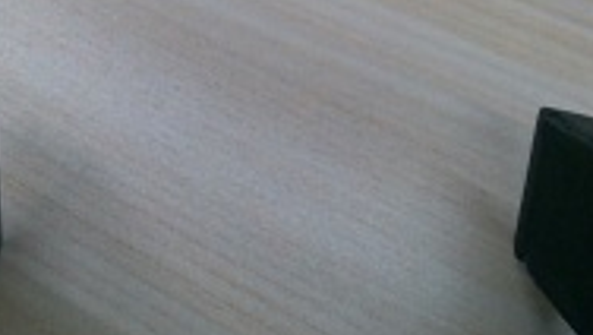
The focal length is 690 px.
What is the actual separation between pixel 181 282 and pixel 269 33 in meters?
0.047

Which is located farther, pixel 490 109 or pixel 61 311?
pixel 490 109

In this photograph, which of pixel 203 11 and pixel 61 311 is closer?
pixel 61 311

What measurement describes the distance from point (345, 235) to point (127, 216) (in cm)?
3.4

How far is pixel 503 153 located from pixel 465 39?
0.022 metres

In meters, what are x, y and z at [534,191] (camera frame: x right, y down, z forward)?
(0.030, 0.003, 0.095)

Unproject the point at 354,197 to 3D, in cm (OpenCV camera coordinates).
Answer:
(0.9, 0.4, 11.2)

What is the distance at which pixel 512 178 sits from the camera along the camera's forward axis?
0.117 meters

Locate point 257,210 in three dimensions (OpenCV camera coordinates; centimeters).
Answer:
(-0.7, 0.6, 10.9)

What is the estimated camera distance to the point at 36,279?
0.100 meters

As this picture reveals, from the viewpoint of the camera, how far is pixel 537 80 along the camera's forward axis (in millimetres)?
125

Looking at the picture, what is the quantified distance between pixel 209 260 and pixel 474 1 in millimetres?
69

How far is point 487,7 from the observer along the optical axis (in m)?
0.130

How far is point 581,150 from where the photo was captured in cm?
8.6

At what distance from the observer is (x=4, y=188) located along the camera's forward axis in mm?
104

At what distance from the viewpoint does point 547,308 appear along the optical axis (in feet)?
0.358

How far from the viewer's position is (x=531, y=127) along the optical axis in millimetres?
121

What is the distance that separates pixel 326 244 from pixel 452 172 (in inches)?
0.96

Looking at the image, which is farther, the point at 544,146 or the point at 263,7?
the point at 263,7

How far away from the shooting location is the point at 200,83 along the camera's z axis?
4.56 inches

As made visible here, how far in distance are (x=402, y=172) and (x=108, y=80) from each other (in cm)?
5.1
